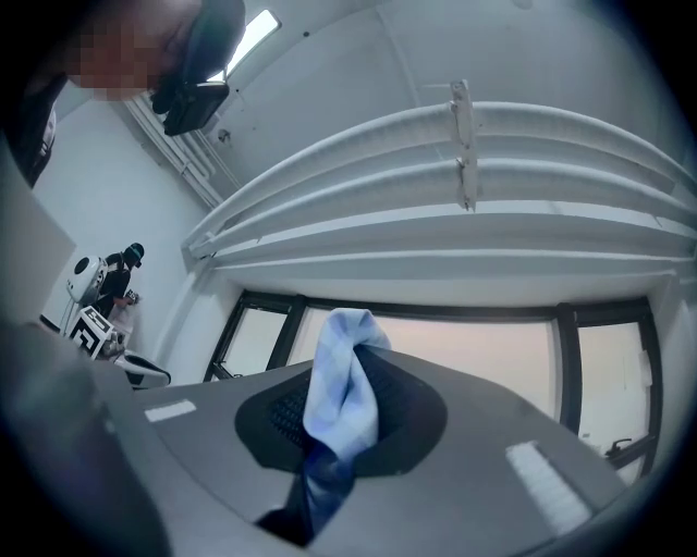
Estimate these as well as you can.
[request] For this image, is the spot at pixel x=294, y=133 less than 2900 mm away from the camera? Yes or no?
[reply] yes
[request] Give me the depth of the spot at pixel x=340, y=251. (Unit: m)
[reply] Looks like 0.961 m.
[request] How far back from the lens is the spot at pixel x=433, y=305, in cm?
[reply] The spot at pixel x=433, y=305 sits about 82.3 cm away.
